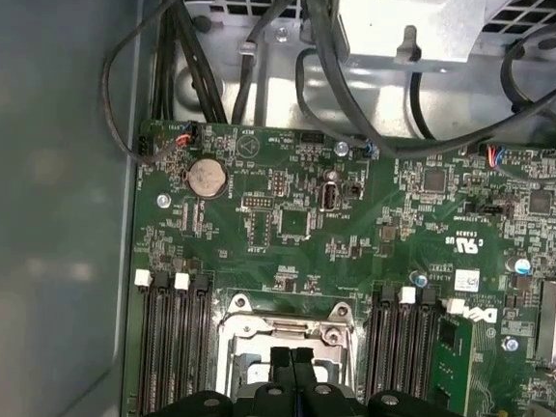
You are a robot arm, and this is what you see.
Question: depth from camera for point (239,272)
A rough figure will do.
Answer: I'd say 21 cm.

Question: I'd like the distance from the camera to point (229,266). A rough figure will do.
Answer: About 21 cm from the camera.

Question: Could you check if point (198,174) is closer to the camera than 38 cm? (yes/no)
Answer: Yes

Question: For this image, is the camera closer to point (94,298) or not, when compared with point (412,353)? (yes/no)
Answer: Yes

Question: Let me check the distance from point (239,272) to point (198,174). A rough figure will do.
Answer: The distance is about 6 cm.

